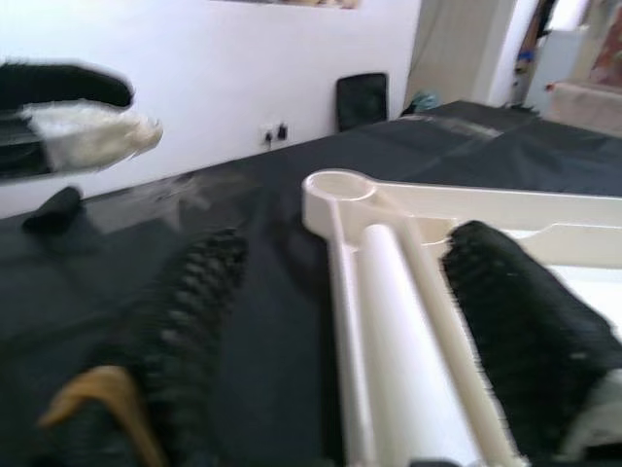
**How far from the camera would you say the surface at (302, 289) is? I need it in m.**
0.217 m.

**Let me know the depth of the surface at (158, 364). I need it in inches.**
It's about 2.5 in away.

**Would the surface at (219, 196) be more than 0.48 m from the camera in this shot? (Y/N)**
N

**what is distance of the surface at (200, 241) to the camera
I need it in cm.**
Estimated at 8.8 cm.

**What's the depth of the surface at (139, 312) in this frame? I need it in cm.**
It's 6.7 cm away.

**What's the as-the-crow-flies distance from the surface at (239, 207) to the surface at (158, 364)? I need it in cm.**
23.3 cm

